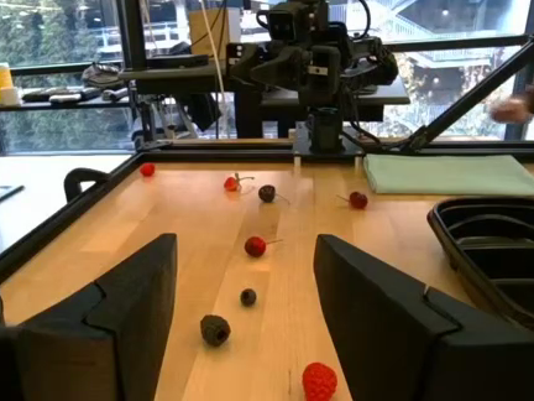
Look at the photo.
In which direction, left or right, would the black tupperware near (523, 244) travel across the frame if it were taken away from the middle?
right
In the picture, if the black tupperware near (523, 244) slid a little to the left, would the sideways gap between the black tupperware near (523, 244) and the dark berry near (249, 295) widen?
no
